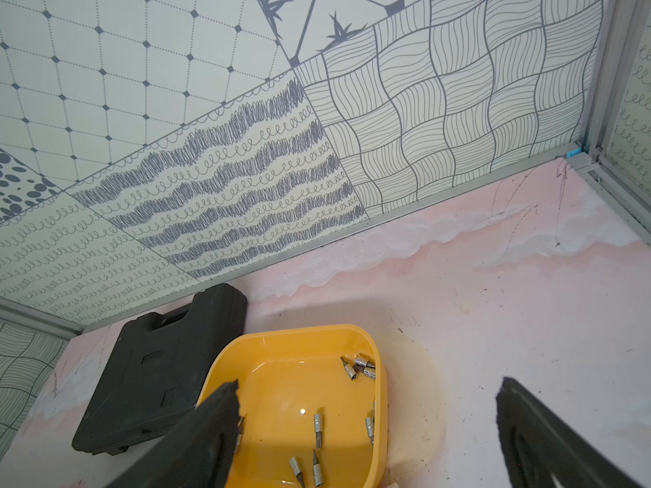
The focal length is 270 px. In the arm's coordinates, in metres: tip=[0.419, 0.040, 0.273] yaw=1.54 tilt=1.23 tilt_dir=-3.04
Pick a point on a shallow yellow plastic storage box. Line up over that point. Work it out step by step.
Shallow yellow plastic storage box: pixel (293, 334)
Going straight down, the gripper lands at: (457, 468)
Gap right in the picture ≈ -0.172 m
Gap up in the picture ≈ 0.127 m
Picture right, in the arm's axes = (cos(yaw), sin(yaw)) = (cos(1.54), sin(1.54)) = (0.031, 1.000)
Picture up, in the arm's axes = (-sin(yaw), cos(yaw)) = (-1.000, 0.031)
Move = gap right × picture right + gap up × picture up = -0.172 × (0.031, 1.000) + 0.127 × (-1.000, 0.031) = (-0.132, -0.168) m
Target = tip + move = (0.419, 0.040) + (-0.132, -0.168) = (0.287, -0.128) m
Distance to move = √((-0.132)² + (-0.168)²) = 0.214 m
Lined up before moving (within 0.02 m)? 0.214 ≥ 0.02, so no
